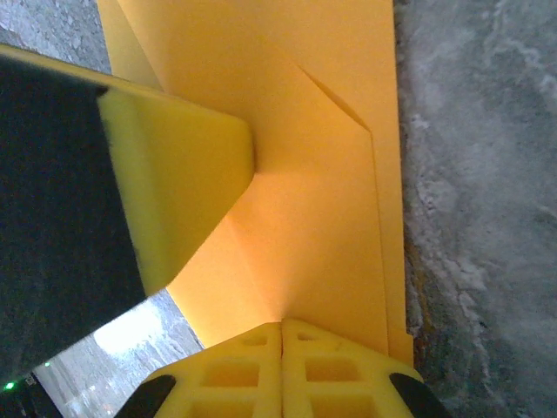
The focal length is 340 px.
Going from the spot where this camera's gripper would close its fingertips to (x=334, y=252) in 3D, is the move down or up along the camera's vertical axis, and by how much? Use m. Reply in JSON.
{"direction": "up", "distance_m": 0.026}

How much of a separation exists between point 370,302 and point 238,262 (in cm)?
3.9

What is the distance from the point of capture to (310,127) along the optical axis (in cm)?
7.1

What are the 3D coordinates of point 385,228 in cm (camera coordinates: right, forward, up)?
(2.1, 6.8, -0.4)

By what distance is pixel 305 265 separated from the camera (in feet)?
0.266

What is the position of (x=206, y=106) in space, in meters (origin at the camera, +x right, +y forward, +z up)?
(-0.019, 0.088, 0.027)

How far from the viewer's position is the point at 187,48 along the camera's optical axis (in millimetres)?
87

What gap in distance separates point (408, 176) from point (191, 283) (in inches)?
3.18

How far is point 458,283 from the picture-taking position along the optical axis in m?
0.063

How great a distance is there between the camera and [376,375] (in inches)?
2.45

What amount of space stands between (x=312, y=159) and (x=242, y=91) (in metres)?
0.024

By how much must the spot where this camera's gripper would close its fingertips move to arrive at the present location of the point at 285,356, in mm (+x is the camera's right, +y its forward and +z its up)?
(0, -23, 5)

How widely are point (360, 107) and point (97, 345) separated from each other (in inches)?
8.16

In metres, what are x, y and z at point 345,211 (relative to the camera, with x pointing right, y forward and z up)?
(0.014, 0.071, 0.000)

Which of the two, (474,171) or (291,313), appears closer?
(474,171)

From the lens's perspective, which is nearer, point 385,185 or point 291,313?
point 385,185

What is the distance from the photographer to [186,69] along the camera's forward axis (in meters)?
0.089

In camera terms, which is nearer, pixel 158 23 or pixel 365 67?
pixel 365 67

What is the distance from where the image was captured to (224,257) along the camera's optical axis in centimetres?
9.9

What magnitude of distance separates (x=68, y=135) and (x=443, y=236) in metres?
0.062

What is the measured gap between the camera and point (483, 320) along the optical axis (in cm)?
6.2

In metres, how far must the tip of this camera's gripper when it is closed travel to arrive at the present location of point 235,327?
0.020

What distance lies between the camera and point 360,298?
75mm

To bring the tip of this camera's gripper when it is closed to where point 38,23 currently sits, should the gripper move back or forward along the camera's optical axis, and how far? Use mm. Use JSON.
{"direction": "forward", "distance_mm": 44}
